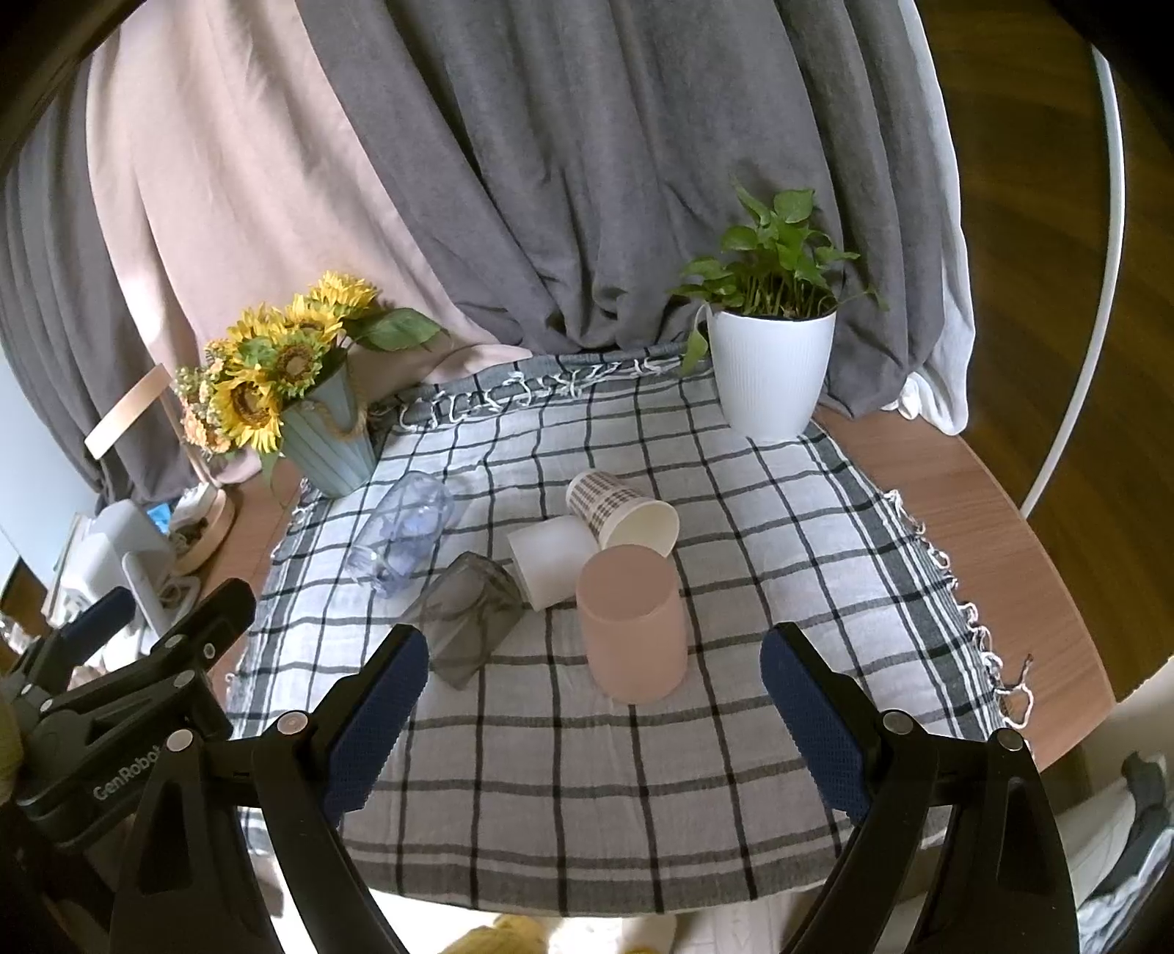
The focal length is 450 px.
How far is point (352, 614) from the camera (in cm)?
39.5
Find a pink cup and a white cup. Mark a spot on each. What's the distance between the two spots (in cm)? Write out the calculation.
Pink cup: pixel (633, 624), depth ~ 23.9 cm
White cup: pixel (552, 562), depth ~ 34.1 cm
Offset across the image ~ 5.6 cm
Depth offset = 34.1 - 23.9 = 10.2 cm
Straight-line distance = sqrt(offset across the image**2 + depth offset**2) = sqrt(5.6**2 + 10.2**2) = 11.6 cm
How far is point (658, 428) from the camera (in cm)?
52.3
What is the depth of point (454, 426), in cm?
60.3
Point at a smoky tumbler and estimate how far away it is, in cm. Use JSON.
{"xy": [470, 617], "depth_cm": 36.8}
